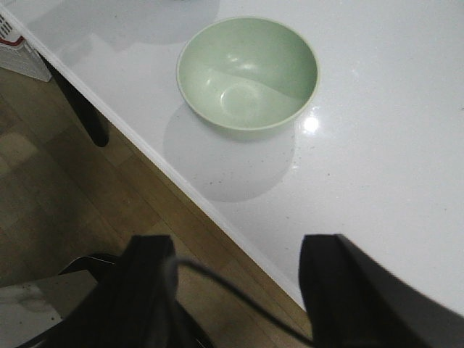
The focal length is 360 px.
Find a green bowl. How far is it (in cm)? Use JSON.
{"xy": [247, 69], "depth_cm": 38.4}
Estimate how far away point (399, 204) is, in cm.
33.6
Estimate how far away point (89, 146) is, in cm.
126.7
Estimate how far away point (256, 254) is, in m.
0.318
